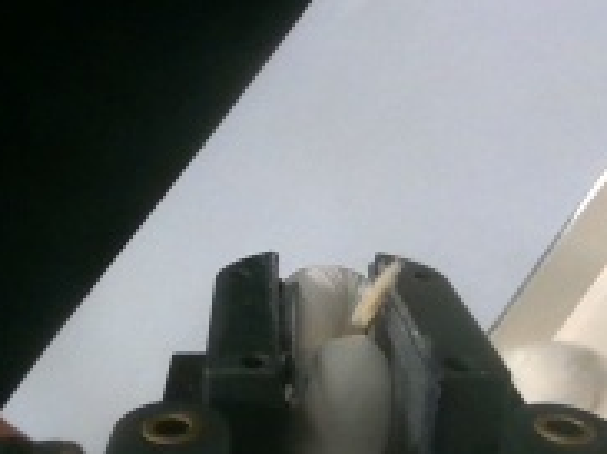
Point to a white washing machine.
White washing machine not visible
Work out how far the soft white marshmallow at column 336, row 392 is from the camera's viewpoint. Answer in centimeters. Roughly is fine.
9 cm
